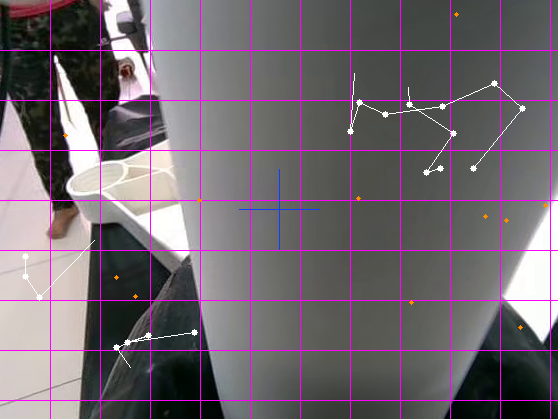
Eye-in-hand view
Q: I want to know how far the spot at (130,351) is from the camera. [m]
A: Around 0.061 meters.
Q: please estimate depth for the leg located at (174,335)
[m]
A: Around 0.061 meters.
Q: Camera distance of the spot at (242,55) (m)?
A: Around 0.040 meters.
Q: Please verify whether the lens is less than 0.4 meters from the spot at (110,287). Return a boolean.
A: True
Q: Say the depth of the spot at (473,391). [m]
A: Around 0.061 meters.
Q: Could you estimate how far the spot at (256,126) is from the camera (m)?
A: Around 0.042 meters.
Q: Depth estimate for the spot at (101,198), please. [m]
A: Around 0.322 meters.
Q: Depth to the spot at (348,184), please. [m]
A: Around 0.043 meters.
